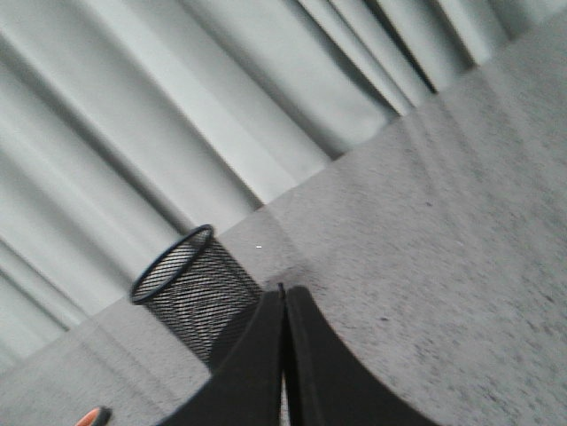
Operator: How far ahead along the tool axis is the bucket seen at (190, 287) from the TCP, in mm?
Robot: approximately 190 mm
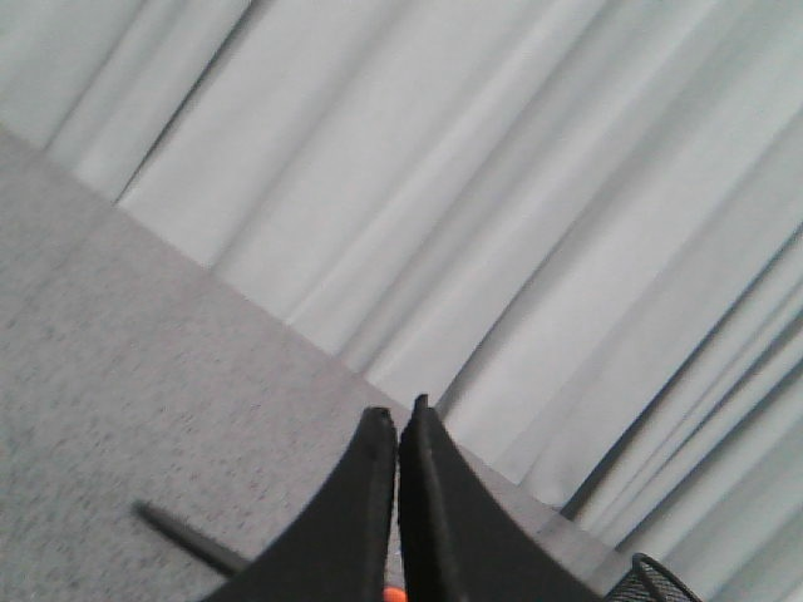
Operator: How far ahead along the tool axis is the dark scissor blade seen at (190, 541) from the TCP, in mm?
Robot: approximately 135 mm
